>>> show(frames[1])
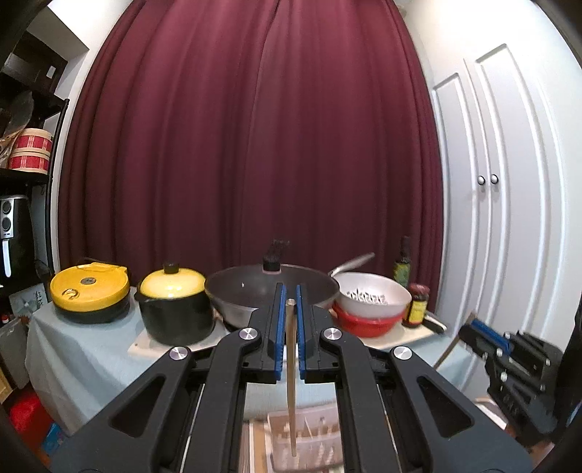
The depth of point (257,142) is 800 millimetres.
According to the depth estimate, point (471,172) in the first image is 677 millimetres from the camera.
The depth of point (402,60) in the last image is 711 millimetres.
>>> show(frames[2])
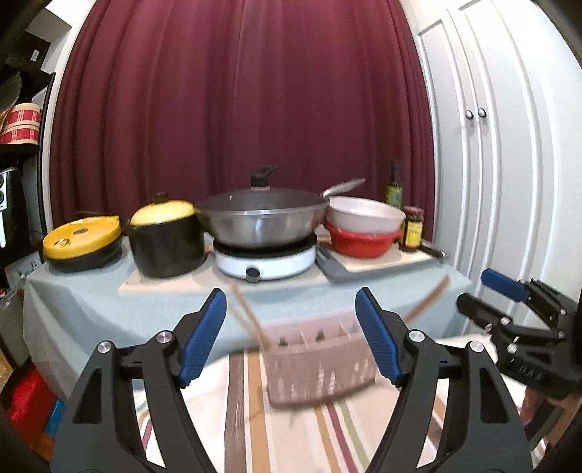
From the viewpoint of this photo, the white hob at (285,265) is 466 millimetres away.
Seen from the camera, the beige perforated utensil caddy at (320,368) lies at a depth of 262 millimetres.
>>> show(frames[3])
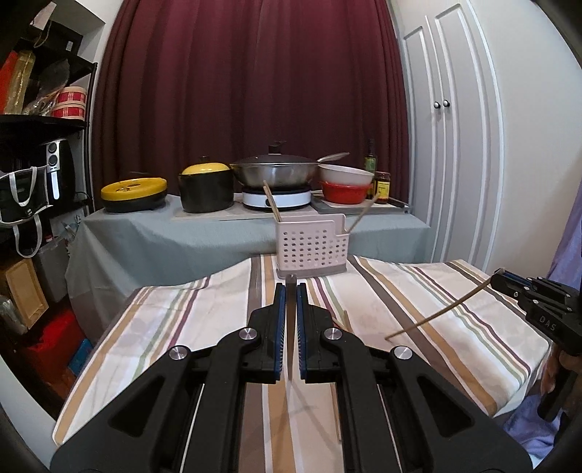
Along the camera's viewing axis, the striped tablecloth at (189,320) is 392 millimetres out.
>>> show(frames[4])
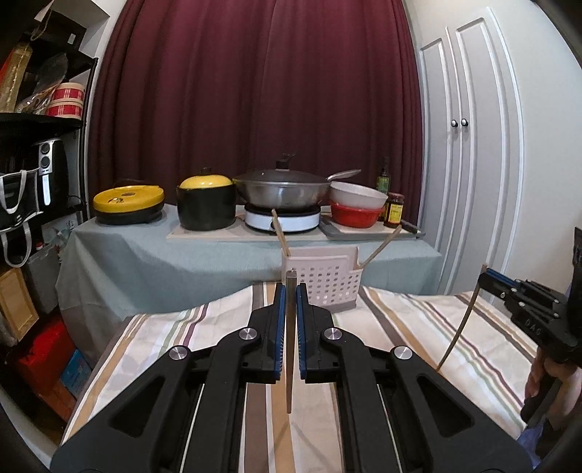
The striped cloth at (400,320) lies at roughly 472 millimetres from the camera.
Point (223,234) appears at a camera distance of 691 millimetres.
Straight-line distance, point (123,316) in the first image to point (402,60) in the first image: 1515 millimetres.
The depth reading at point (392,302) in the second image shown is 451 millimetres.
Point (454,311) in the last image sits 475 millimetres from the camera.
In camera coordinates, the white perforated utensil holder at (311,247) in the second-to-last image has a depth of 547 millimetres.
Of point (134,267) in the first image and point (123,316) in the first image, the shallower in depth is point (123,316) in the first image.
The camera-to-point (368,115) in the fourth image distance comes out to 1028 millimetres.
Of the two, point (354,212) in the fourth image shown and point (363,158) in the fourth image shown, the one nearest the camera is point (354,212) in the fourth image shown.
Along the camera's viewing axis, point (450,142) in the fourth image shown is 810 millimetres out.
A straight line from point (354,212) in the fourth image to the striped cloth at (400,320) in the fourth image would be 389 millimetres long.
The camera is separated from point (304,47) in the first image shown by 749 millimetres.
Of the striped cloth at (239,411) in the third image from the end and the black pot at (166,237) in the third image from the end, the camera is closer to the striped cloth.
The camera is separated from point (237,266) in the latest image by 608 millimetres.
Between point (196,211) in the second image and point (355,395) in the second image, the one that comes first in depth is point (355,395) in the second image.
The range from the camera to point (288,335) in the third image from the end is 307 millimetres.
